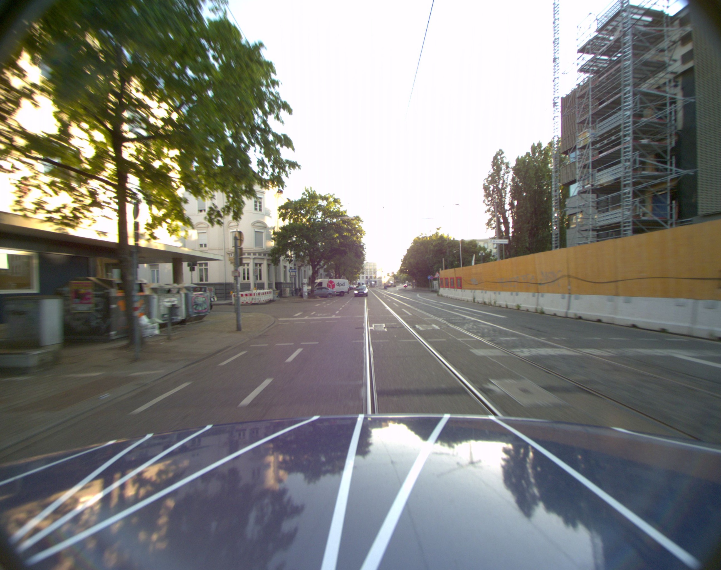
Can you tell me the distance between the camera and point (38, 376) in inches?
185

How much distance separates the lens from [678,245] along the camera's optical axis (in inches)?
278

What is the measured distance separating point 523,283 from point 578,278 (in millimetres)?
3612

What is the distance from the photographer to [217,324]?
36.2 feet

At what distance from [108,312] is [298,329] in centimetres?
553

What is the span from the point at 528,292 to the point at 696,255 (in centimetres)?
698

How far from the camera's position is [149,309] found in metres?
8.15

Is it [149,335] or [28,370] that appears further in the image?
[149,335]

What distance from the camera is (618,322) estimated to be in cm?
866

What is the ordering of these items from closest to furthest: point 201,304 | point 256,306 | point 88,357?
point 88,357
point 201,304
point 256,306

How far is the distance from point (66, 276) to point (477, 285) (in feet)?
73.9

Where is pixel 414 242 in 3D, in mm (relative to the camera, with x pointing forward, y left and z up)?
(56717, -11726, 10056)

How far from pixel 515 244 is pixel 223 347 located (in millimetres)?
46021

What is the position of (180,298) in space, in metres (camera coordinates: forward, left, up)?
(9.42, 6.74, -0.40)

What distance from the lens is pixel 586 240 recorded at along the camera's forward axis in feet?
63.9

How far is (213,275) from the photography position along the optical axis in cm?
2737

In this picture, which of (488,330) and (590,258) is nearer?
(488,330)

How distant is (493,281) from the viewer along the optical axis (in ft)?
56.9

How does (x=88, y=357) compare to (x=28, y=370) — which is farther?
(x=88, y=357)

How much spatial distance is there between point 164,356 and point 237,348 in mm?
1712

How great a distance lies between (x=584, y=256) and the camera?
10041mm

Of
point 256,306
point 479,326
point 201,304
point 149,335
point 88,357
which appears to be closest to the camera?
point 88,357

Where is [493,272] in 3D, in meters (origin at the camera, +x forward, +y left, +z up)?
(17.11, -8.90, 1.06)
